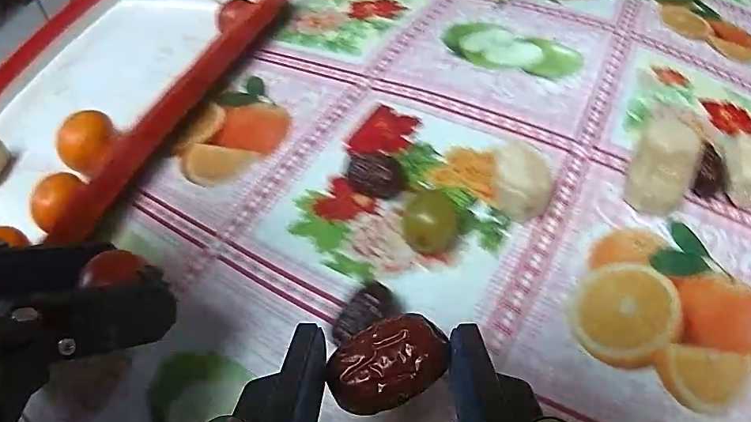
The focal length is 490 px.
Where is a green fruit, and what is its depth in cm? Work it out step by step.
Pixel: (431, 218)
Endpoints: (430, 190), (430, 253)
Apparent size = 253 - 190 = 63 px
Real size ≈ 2.4 cm
Depth = focal length * real size / apparent size = 490 * 2.4 / 63 = 18.7 cm
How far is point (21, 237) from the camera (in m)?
0.19
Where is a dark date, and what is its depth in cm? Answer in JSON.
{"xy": [391, 361], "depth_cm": 11.0}
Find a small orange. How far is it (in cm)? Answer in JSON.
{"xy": [84, 140], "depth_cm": 22.0}
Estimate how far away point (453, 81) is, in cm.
25.4
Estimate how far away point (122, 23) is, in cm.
34.4
